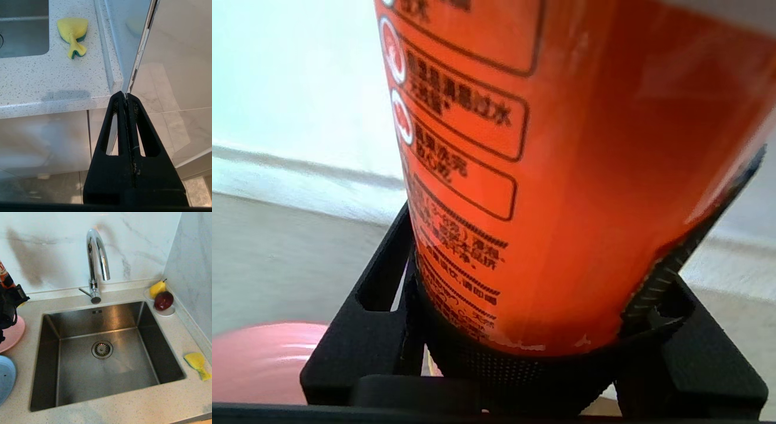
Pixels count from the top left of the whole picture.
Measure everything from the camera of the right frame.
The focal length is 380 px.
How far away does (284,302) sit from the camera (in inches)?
10.39

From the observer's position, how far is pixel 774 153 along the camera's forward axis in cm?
23.8

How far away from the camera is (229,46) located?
0.257 metres

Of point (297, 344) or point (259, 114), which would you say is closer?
point (297, 344)

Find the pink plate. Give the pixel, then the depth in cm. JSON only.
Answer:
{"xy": [246, 359], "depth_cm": 22.1}

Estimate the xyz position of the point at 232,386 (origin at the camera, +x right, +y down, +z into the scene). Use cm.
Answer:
(-15.2, 10.2, 21.4)

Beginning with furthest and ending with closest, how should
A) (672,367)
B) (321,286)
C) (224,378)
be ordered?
(321,286), (224,378), (672,367)

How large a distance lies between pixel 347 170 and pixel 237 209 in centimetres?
11.4

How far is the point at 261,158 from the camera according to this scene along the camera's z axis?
0.330m

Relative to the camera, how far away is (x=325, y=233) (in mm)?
323

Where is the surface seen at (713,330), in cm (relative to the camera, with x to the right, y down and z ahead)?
(4.5, 2.5, 8.1)

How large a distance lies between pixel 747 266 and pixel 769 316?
0.040 meters

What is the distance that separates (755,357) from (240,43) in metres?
0.413

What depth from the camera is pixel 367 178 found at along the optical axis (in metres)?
0.321

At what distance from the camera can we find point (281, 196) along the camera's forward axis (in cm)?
34.1

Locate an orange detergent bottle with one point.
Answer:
(568, 176)

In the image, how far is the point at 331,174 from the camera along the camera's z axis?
1.066 feet

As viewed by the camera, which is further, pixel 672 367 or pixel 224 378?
pixel 224 378

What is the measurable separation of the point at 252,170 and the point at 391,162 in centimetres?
13.4
